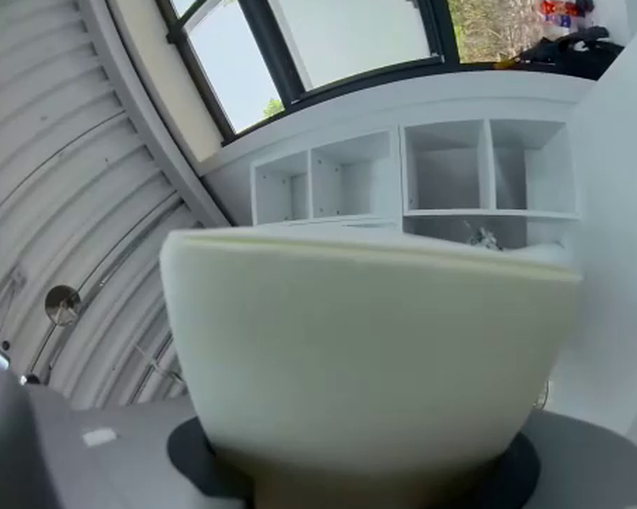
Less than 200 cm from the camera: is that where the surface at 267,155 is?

yes

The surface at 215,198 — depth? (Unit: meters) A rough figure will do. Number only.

1.61

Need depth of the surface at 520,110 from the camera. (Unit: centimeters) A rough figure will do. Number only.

46

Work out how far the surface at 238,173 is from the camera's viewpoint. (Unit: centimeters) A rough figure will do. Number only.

131

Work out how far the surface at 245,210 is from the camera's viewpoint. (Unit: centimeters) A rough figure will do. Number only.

155

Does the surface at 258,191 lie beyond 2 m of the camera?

no

